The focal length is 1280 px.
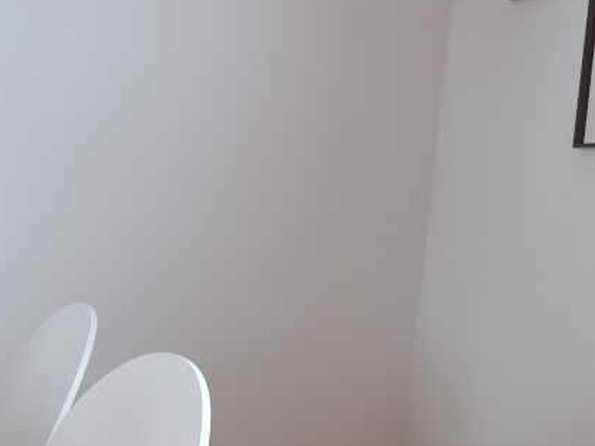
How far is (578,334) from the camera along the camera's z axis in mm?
1910

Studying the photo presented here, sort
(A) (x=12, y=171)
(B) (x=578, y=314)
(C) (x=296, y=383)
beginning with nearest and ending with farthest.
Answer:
(B) (x=578, y=314)
(A) (x=12, y=171)
(C) (x=296, y=383)

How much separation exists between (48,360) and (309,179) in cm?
65

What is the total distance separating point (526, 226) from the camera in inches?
82.7

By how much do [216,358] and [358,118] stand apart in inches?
20.8

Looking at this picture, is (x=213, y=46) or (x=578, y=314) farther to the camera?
(x=213, y=46)

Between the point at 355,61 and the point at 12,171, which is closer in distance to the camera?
the point at 12,171

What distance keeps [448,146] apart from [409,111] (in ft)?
0.35

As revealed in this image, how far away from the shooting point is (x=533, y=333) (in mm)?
2042

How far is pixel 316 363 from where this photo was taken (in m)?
2.43

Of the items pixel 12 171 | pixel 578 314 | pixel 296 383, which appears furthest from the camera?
pixel 296 383

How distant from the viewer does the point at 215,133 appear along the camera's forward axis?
7.72 ft

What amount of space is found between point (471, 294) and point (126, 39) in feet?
2.53

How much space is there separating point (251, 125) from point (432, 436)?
0.67 m

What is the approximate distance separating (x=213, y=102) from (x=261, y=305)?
39 cm

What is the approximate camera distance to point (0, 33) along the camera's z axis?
223 centimetres

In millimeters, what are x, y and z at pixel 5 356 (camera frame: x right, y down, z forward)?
(-517, 236, 2254)

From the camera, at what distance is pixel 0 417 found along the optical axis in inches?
82.0

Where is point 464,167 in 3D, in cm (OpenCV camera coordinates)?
(31, -10, 235)

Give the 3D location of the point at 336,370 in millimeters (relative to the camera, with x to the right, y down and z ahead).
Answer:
(74, 282, 2442)

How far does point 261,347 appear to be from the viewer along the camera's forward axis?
2.40 meters

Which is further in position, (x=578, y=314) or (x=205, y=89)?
(x=205, y=89)

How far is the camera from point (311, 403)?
2.43m
